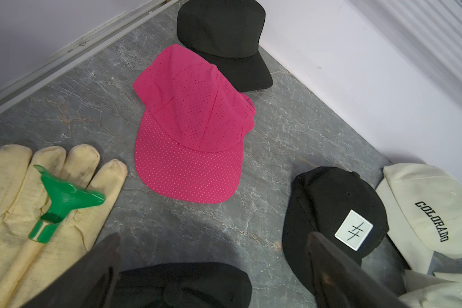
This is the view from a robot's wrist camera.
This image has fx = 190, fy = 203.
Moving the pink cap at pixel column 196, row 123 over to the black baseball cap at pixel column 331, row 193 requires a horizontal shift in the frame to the right.
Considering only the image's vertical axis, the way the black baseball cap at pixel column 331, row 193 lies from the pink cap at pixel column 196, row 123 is down.
